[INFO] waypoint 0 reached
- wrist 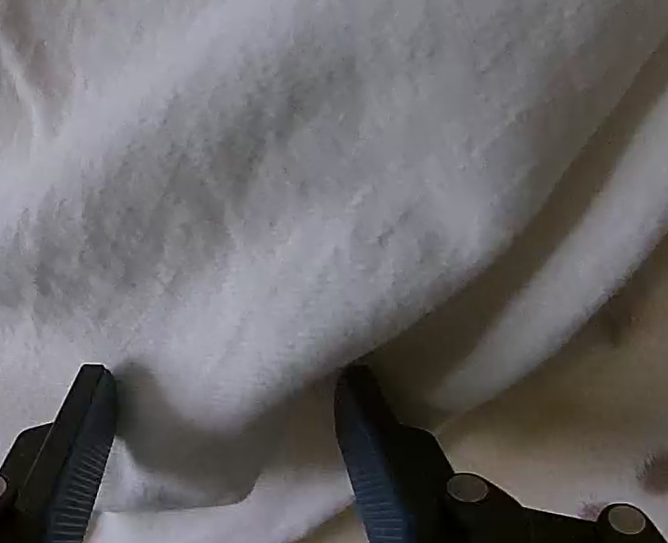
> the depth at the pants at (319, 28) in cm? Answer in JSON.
{"answer_cm": 7.7}
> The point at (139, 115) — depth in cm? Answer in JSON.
{"answer_cm": 9.0}
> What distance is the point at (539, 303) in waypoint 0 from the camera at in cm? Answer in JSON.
{"answer_cm": 9.4}
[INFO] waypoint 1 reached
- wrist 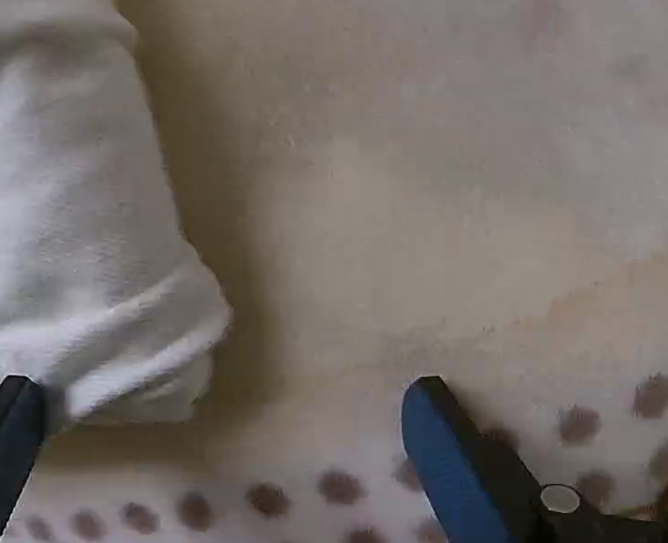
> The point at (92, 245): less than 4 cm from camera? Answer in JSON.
{"answer": false}
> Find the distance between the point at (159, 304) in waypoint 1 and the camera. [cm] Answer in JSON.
{"answer_cm": 9.7}
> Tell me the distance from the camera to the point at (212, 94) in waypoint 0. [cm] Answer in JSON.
{"answer_cm": 8.5}
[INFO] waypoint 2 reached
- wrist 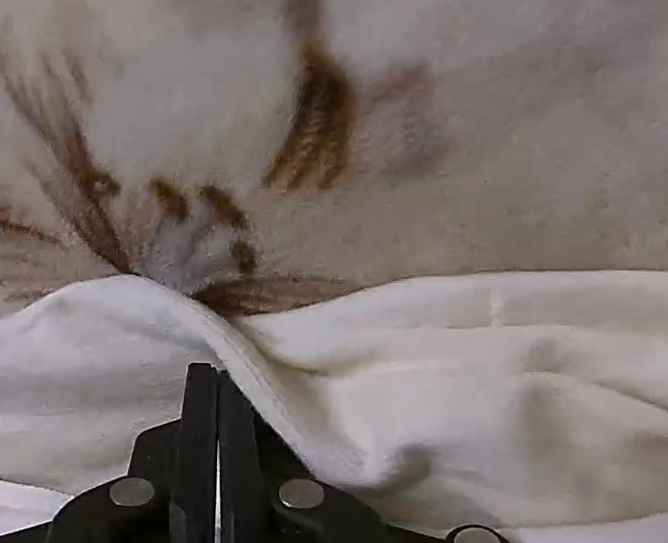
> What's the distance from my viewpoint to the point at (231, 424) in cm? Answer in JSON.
{"answer_cm": 8.7}
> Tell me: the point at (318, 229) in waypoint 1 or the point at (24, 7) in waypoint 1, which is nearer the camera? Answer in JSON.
{"answer": "point at (24, 7) in waypoint 1"}
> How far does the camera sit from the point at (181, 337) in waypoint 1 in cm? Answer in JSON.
{"answer_cm": 10.0}
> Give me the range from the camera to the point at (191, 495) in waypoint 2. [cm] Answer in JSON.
{"answer_cm": 7.5}
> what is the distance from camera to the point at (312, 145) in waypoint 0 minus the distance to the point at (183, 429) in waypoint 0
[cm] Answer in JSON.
{"answer_cm": -2.9}
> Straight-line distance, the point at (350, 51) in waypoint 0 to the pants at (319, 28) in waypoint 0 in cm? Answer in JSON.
{"answer_cm": 0.6}
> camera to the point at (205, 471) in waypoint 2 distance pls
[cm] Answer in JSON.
{"answer_cm": 8.0}
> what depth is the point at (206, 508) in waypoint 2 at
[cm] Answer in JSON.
{"answer_cm": 7.4}
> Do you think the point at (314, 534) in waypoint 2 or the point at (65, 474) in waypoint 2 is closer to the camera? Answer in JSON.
{"answer": "point at (314, 534) in waypoint 2"}
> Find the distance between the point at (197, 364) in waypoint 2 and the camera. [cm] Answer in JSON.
{"answer_cm": 9.4}
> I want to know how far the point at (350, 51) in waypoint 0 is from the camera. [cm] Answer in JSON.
{"answer_cm": 7.8}
